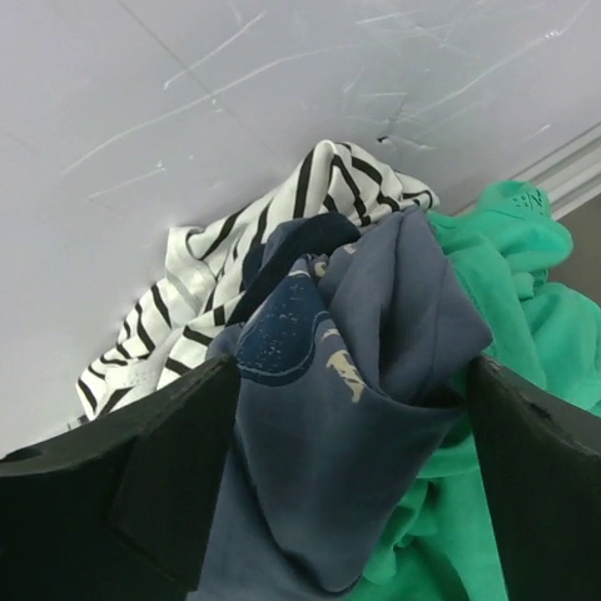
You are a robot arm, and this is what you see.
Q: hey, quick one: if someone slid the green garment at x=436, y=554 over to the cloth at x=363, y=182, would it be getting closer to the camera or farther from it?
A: farther
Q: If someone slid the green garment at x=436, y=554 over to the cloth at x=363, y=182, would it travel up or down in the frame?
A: up
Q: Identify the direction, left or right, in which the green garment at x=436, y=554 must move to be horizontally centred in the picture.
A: left
